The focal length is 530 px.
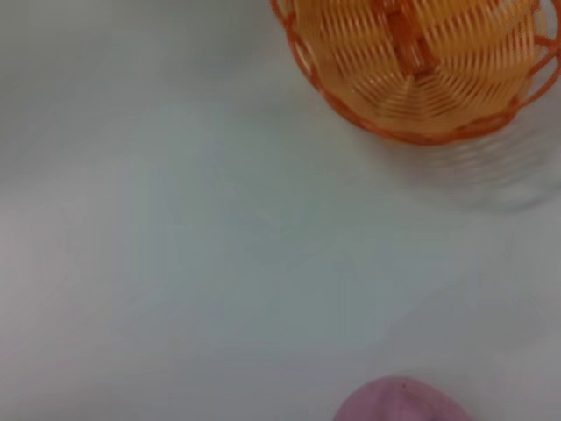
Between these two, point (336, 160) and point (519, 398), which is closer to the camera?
point (519, 398)

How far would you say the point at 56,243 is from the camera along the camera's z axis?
26.6 cm

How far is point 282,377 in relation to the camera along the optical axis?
229 mm

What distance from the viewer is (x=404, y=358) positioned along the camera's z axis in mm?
225

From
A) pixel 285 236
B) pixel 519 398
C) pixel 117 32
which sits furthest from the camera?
pixel 117 32

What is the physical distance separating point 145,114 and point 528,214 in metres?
0.197

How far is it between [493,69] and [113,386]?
0.723 ft

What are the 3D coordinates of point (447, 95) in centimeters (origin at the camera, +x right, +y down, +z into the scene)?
(7.4, -5.4, 24.6)

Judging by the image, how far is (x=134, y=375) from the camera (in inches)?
9.38

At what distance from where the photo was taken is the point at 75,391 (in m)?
0.239

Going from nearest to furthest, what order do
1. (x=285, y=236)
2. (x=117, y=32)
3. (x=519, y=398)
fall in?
(x=519, y=398) < (x=285, y=236) < (x=117, y=32)

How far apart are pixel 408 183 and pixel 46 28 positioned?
229mm

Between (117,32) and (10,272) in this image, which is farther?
(117,32)

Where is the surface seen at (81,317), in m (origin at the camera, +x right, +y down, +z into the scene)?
(-0.096, 0.049, 0.251)

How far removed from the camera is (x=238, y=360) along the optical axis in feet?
0.768

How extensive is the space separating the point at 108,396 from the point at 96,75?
0.172 meters

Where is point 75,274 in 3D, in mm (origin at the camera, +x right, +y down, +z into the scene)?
(-102, 31, 259)

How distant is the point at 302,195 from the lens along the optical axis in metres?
0.258

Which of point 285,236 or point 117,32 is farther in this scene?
point 117,32

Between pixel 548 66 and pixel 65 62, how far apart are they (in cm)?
25.9

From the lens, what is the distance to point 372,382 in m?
0.223

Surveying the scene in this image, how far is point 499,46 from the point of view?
0.243 m

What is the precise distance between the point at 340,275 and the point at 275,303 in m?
0.032
